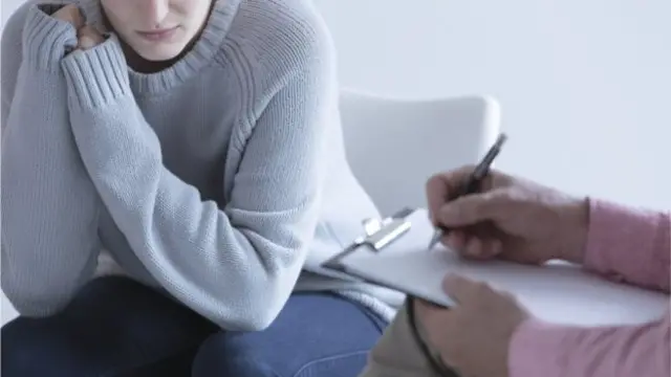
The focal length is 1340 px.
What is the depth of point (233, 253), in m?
1.314
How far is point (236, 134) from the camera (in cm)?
134.6
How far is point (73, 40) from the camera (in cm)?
127.7
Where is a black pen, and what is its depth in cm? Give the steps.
Position in the image: (473, 181)
Edges: (429, 249), (504, 134)
Span in pixels = √((504 − 429)² + (249 − 134)²) = 137 px
Actual span ≈ 12.8 cm
Depth = focal length × actual span / span in pixels = 1340 × 12.8 / 137 = 125.2 cm
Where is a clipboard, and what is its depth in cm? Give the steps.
Position in the image: (529, 284)
Edges: (344, 249), (665, 312)
Span in pixels = √((665 − 344)² + (312 − 249)²) = 327 px
Actual span ≈ 27.6 cm
Depth = focal length × actual span / span in pixels = 1340 × 27.6 / 327 = 113.1 cm
